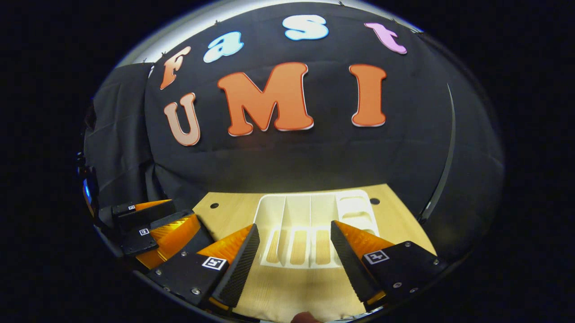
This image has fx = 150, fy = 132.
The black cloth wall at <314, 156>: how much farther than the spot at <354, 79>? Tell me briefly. 182 mm behind.
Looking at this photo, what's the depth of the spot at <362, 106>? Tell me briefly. Estimated at 438 mm.
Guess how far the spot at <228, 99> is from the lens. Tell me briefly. Roughly 469 mm from the viewpoint.
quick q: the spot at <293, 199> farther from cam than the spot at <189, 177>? no
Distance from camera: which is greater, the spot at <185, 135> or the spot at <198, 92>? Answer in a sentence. It's the spot at <185, 135>.
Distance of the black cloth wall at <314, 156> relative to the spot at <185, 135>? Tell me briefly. ~629 mm
